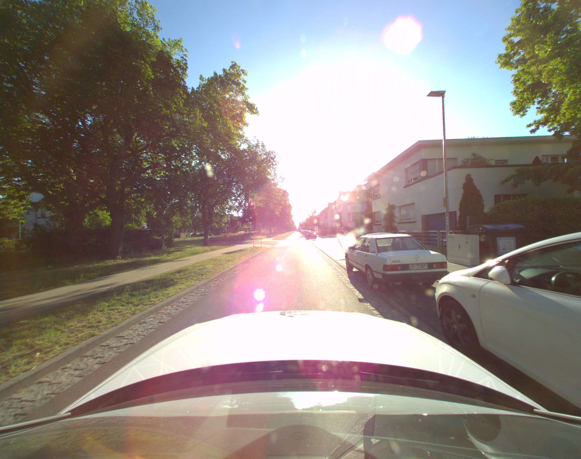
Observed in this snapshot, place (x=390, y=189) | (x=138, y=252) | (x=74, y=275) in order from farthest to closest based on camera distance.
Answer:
(x=390, y=189) → (x=138, y=252) → (x=74, y=275)

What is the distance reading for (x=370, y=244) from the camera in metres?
6.00

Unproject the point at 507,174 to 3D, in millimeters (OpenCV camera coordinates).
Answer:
(12635, -3172, 12885)

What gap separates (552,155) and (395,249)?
21.0 metres

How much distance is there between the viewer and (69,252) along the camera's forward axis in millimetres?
9737

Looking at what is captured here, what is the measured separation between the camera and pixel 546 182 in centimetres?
1290

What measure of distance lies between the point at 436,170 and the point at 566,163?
6.72 metres

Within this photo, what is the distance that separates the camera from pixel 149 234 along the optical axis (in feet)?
54.4

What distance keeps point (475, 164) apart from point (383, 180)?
10.3 meters

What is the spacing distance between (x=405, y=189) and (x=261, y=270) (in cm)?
1567

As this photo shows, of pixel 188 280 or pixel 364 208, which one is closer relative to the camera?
pixel 188 280

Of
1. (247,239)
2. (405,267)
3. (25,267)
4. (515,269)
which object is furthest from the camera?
(247,239)

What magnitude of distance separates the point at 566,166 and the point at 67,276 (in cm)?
2028

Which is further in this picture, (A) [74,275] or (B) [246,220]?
(B) [246,220]

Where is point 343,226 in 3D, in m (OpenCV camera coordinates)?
(8.84, -0.29, 38.88)

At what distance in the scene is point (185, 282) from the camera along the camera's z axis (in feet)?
21.5

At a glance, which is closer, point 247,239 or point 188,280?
point 188,280

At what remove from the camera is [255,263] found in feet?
34.6

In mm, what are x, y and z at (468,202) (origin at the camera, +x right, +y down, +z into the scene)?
(7224, -1053, 9045)

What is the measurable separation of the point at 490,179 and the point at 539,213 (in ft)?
19.4

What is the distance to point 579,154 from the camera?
10.3 meters

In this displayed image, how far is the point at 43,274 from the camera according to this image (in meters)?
6.92

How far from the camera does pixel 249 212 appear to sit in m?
40.9
